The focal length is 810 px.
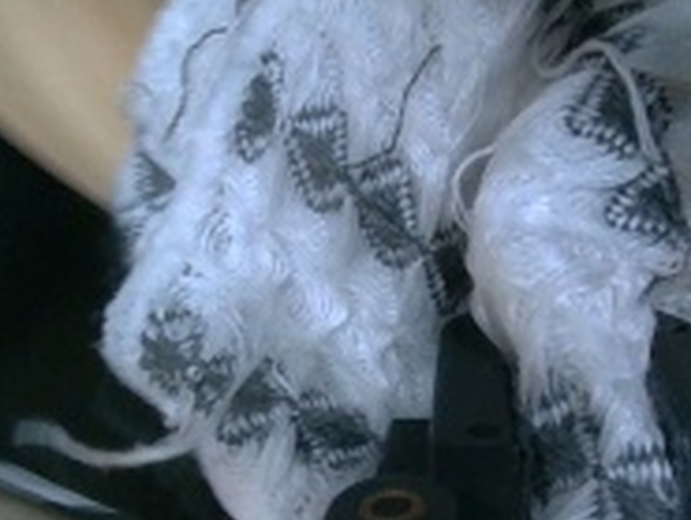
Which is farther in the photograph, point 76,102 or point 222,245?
point 76,102

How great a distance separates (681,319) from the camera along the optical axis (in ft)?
0.30

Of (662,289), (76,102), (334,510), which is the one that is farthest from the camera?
(76,102)

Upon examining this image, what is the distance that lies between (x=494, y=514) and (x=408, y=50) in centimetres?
4.8

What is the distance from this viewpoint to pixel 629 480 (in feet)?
0.22

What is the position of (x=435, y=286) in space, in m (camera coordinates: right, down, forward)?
(0.010, 0.003, 0.088)

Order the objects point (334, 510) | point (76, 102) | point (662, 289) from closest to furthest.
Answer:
1. point (334, 510)
2. point (662, 289)
3. point (76, 102)

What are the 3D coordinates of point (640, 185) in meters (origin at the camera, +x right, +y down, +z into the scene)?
(0.030, -0.008, 0.079)

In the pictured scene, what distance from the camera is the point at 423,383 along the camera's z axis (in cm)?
8.7

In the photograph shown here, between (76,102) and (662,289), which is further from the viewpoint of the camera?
(76,102)

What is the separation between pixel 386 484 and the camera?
0.07 meters

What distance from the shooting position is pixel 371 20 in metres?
0.09

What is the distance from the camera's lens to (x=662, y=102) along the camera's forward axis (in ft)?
0.27

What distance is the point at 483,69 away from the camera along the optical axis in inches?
3.37

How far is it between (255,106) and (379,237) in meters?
0.02

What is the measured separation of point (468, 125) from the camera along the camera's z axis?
8.6cm

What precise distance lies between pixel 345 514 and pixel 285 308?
0.03 metres

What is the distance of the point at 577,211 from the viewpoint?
78 millimetres

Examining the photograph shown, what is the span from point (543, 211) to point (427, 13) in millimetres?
24

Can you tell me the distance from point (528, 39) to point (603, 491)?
0.155 feet

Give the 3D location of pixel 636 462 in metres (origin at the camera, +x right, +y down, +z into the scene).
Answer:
(0.026, 0.018, 0.068)

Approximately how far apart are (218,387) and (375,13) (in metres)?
0.04
